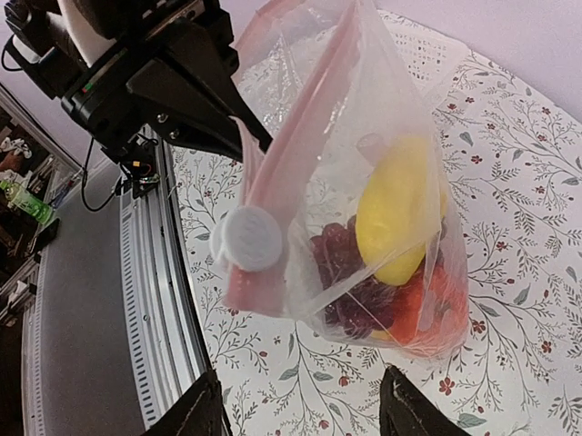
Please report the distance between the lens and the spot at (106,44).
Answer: Roughly 11.1 centimetres from the viewpoint.
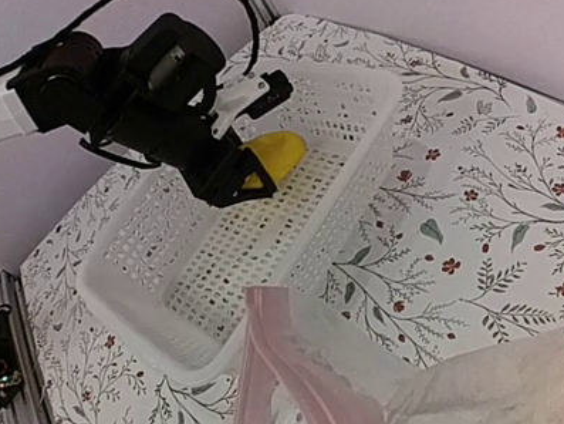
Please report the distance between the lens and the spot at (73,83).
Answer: Roughly 36.1 centimetres from the viewpoint.
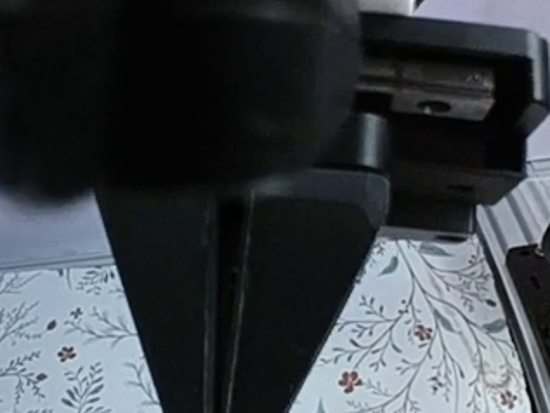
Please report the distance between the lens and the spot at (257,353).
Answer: Roughly 9.3 centimetres from the viewpoint.
